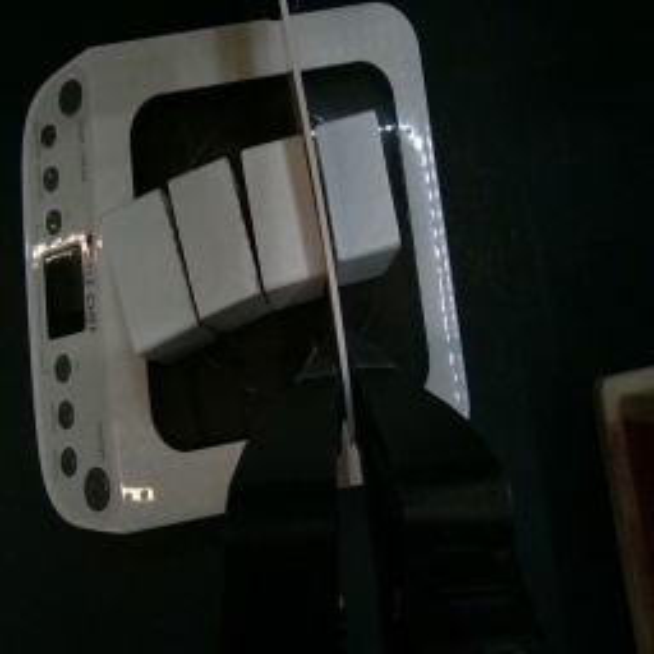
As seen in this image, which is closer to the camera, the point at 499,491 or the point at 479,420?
the point at 499,491

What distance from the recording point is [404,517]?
0.239 feet

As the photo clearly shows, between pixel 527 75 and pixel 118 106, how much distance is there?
0.207 metres

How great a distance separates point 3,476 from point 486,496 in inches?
8.74

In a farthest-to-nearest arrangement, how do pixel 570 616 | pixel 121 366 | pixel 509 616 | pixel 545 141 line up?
1. pixel 545 141
2. pixel 570 616
3. pixel 121 366
4. pixel 509 616

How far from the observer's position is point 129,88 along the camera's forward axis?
0.584 ft

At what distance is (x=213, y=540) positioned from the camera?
192mm

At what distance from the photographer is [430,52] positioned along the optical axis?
0.706 ft

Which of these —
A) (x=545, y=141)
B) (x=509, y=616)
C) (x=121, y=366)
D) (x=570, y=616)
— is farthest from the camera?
(x=545, y=141)

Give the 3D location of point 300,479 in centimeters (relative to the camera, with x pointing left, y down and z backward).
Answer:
(0.5, 2.0, -7.5)

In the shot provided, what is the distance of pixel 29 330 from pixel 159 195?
3.63 inches

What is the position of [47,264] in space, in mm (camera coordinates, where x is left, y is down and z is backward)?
(126, -24, -179)

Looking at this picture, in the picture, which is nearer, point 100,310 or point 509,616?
point 509,616

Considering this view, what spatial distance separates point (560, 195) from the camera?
0.691 ft

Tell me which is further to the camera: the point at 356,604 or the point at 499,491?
the point at 356,604

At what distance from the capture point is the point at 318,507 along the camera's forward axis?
0.072 metres

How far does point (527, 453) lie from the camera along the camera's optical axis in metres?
0.199

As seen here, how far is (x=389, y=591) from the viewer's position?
102 mm

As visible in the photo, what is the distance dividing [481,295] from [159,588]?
0.191 m

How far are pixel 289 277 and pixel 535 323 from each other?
13.7 centimetres

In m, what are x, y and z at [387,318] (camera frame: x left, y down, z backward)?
(-0.026, -0.006, -0.178)

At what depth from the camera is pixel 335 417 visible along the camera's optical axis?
9.7 centimetres

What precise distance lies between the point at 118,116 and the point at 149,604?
170mm
